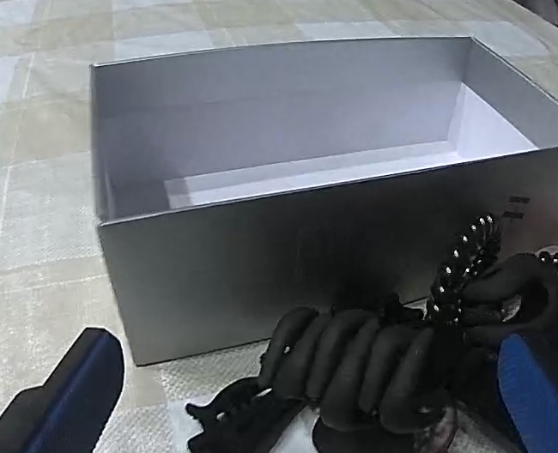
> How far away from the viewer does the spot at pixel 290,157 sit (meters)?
0.256 m
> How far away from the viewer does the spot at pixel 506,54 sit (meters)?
0.397 m
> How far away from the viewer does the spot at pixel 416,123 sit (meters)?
0.268 m
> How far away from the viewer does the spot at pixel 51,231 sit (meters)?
0.217 m
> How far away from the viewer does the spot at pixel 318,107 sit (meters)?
0.243 m
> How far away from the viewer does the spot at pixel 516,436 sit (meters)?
0.149 m
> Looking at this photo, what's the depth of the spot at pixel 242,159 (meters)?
0.247 m
